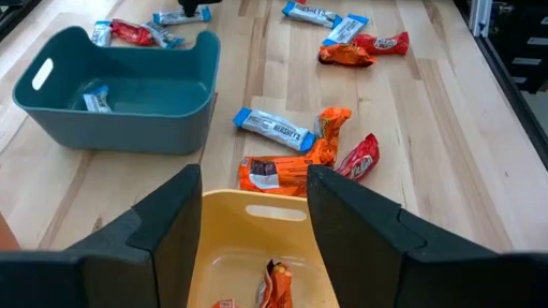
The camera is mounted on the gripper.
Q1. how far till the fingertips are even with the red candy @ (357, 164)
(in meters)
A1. 0.214 m

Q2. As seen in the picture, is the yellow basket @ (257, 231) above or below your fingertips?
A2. Below

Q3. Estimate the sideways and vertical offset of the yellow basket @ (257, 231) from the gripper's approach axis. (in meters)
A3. 0.017 m right, 0.131 m down

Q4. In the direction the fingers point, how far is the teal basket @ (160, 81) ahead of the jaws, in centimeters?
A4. 34.7 cm

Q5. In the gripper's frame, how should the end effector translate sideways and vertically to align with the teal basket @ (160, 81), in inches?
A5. 3.7 in left, 2.1 in down

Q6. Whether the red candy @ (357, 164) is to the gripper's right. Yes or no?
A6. Yes

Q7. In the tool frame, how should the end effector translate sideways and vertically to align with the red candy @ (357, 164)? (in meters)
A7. 0.123 m right, 0.107 m down

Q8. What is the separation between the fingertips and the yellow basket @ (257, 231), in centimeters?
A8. 19.4 cm

